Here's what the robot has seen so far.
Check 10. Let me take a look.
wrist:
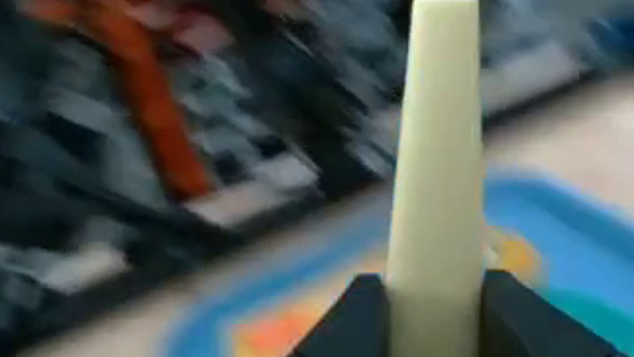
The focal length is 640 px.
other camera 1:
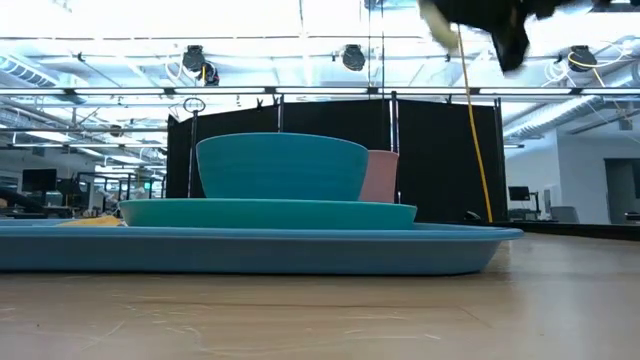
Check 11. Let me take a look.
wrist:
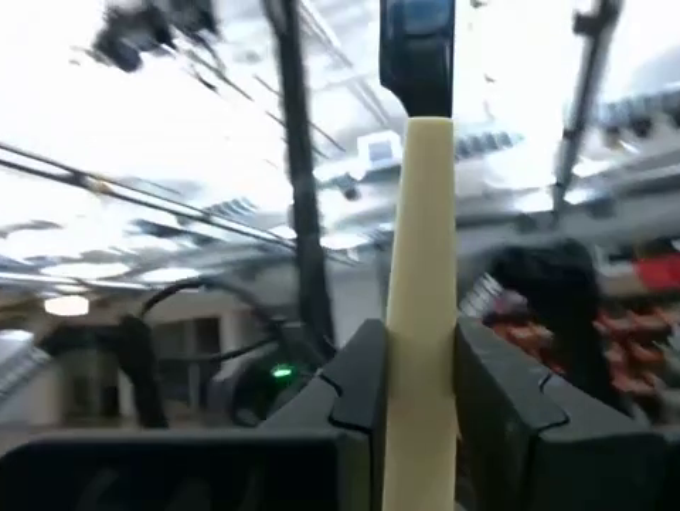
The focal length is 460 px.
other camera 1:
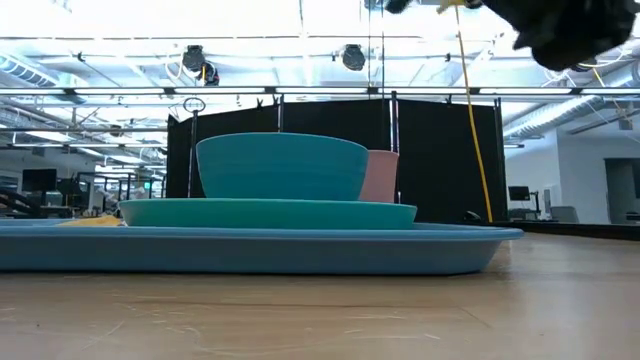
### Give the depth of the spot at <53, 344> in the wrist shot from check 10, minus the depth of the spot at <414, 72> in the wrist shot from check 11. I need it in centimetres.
49.3

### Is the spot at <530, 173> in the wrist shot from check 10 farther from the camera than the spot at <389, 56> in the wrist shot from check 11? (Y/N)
Y

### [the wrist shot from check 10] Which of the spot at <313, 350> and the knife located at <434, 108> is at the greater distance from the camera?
knife located at <434, 108>

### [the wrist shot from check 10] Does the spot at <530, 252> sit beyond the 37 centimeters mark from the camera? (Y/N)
Y

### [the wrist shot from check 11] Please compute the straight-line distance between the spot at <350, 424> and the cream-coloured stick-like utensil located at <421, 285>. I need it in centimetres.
4.7

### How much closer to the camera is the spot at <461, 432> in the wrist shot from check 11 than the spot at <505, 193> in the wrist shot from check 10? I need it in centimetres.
49.9

